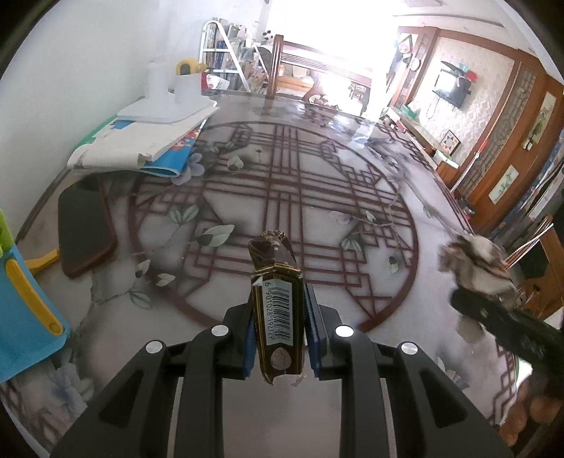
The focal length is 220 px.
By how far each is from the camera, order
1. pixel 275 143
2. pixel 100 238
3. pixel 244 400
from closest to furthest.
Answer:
pixel 244 400
pixel 100 238
pixel 275 143

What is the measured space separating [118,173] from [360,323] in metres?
0.38

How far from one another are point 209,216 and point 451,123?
3.39 metres

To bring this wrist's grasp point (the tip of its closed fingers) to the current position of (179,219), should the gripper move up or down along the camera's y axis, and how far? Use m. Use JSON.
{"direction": "up", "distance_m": 0.055}

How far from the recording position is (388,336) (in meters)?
0.19

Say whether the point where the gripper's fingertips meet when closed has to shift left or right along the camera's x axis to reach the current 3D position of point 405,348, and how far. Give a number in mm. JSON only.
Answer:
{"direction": "right", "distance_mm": 44}

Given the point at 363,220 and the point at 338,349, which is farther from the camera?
the point at 363,220

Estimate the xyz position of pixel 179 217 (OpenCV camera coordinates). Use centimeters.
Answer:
(-11.7, -2.2, 22.9)

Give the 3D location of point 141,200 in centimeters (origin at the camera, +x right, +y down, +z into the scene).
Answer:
(-18.0, -4.7, 23.3)

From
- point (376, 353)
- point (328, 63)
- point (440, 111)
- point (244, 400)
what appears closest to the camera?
point (376, 353)

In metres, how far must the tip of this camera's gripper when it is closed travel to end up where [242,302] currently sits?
0.07

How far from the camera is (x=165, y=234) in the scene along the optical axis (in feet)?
0.70

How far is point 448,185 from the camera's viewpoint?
2.04m

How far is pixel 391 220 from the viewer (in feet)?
1.00

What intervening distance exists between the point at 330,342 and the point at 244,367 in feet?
0.11

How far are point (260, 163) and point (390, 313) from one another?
27.2 centimetres

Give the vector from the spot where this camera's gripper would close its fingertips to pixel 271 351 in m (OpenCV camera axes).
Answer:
(-0.004, 0.014, -0.047)

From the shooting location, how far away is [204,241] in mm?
218

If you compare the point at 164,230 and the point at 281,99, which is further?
the point at 281,99

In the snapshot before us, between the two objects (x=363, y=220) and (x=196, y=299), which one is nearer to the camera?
(x=196, y=299)

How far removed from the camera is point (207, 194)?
26.0cm

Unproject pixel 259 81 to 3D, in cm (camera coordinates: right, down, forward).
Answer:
(-15.3, -105.8, 119.4)

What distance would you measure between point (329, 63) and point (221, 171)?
0.58 m

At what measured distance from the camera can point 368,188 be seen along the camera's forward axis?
0.34m

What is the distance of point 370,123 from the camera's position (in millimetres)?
602

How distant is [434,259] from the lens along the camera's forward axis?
0.28 m

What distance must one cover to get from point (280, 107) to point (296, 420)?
0.62 metres
